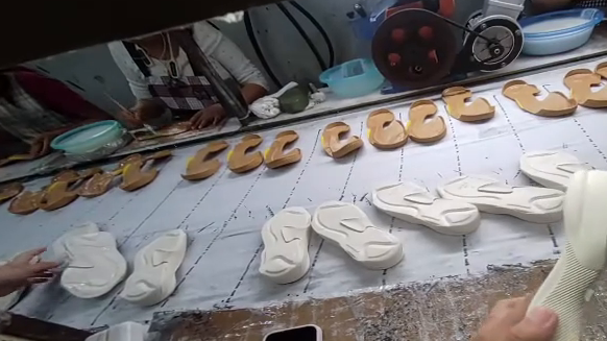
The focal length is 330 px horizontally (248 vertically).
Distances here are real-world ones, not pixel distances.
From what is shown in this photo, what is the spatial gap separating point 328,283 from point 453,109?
0.70m

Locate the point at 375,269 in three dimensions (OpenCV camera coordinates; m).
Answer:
(0.102, 0.198, 0.485)

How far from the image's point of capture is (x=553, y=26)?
3.105 ft

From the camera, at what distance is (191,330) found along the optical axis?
1.608 ft

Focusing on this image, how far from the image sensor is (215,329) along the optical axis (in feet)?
1.56

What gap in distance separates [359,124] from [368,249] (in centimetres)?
63.1

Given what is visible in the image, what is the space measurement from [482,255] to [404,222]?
0.543 feet

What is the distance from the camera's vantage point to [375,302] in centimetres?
39.2

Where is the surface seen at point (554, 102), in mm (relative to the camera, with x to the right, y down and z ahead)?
(586, -231, 745)

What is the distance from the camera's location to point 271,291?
0.55 meters

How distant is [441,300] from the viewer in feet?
1.15

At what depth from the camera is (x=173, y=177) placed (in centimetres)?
115.3

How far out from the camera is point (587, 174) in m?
0.16

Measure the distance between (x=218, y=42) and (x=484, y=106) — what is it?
0.97 metres

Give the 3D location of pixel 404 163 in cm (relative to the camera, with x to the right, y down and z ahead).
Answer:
(22.0, -2.6, 75.6)

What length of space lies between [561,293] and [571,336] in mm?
29

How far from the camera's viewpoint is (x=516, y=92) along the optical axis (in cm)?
86.4
